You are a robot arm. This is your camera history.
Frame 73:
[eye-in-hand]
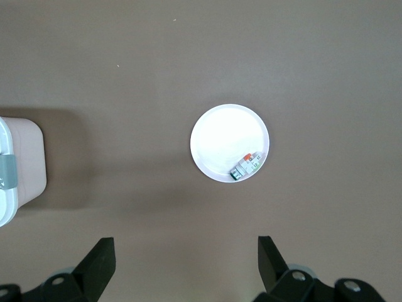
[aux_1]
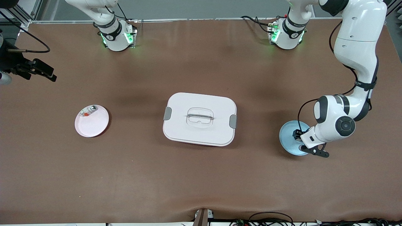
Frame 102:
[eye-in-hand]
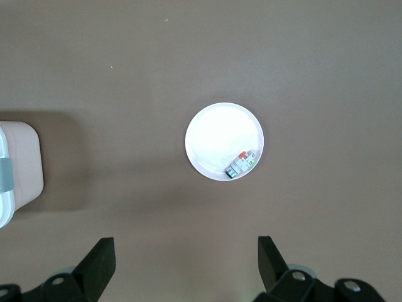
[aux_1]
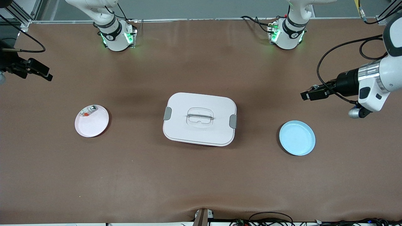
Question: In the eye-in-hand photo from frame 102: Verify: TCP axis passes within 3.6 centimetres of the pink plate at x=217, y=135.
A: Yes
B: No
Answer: B

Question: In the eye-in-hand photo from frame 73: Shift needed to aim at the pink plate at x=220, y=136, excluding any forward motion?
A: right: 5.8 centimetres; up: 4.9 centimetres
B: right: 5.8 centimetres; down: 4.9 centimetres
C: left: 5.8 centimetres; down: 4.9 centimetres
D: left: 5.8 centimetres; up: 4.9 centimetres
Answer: A

